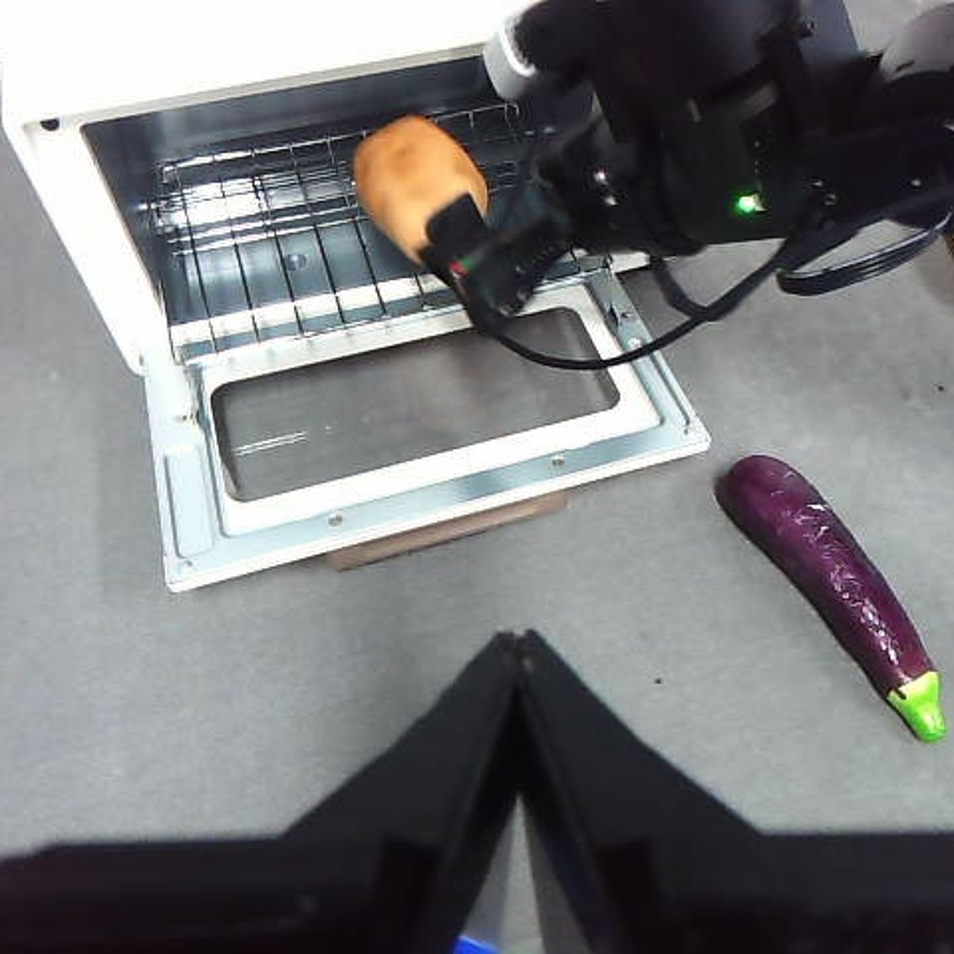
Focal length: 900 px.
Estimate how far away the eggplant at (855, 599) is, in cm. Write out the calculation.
Physical size ≈ 15.5 cm
Edge pixels: (738, 462), (940, 700)
Size in pixels = √((940 − 738)² + (700 − 462)²) = 312 px
Depth = focal length × physical size ÷ size in pixels = 900 × 15.5 ÷ 312 = 44.7 cm
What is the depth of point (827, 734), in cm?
44.7
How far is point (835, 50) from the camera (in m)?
0.29
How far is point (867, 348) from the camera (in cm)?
58.1
